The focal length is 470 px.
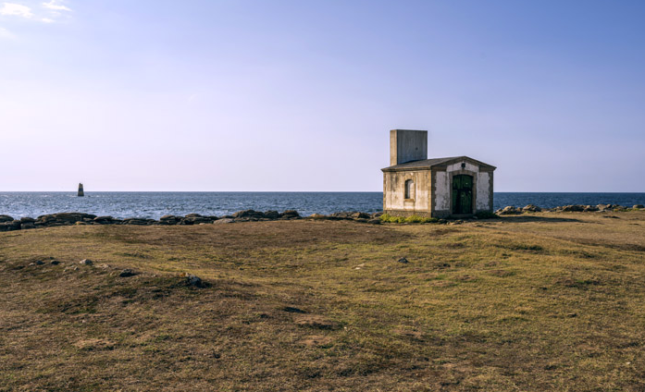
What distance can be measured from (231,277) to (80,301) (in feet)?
12.0

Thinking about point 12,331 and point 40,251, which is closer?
point 12,331

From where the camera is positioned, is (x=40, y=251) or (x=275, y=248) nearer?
(x=40, y=251)

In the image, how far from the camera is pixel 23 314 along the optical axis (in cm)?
842

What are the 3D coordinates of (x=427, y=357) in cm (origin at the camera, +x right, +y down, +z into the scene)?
(159, 246, 708)

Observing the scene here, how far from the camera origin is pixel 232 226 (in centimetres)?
2366

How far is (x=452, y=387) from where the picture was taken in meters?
6.03

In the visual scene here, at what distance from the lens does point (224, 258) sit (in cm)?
1535

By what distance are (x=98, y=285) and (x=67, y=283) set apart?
0.92 metres

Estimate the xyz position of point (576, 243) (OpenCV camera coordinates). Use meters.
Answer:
(9.49, 1.78, 17.33)

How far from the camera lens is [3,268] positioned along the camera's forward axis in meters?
11.6

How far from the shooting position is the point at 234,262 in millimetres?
14921

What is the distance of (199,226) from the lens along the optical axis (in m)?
24.1

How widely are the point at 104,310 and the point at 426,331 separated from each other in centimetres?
589

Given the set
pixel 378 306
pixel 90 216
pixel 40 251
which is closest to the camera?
pixel 378 306

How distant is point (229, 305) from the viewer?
8914 mm

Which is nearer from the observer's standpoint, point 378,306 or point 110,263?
point 378,306

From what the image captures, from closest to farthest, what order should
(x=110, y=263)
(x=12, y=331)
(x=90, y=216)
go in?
1. (x=12, y=331)
2. (x=110, y=263)
3. (x=90, y=216)

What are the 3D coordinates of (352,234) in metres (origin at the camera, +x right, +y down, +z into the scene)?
(1.30, 1.69, 20.47)

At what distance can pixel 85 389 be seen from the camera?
5627 mm

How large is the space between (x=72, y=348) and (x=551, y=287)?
33.2 feet

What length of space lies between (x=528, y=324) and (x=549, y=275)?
12.9 ft

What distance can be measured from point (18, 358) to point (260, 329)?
3.45 meters
